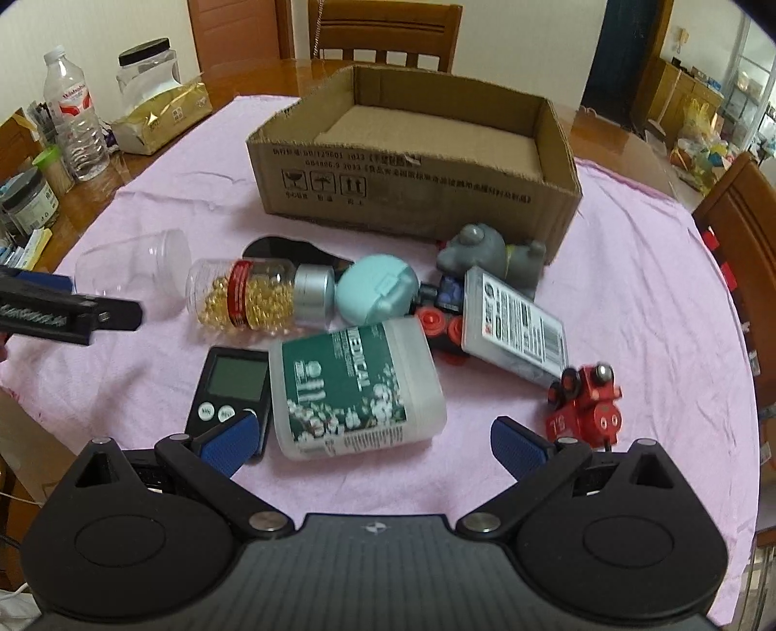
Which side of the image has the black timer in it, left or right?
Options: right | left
left
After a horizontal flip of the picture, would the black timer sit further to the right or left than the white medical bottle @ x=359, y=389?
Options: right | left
right
